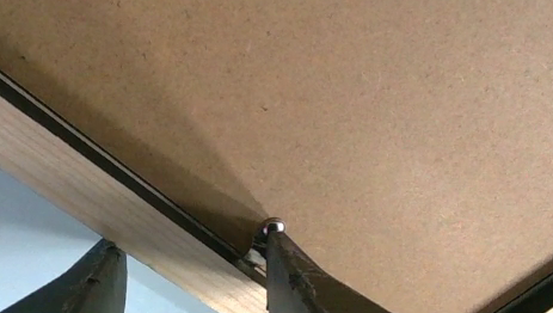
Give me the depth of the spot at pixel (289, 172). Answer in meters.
It's about 0.142 m away.
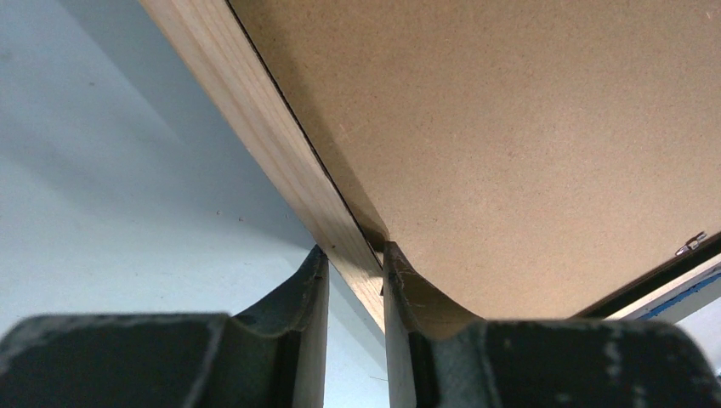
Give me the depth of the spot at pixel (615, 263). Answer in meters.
It's about 0.234 m away.
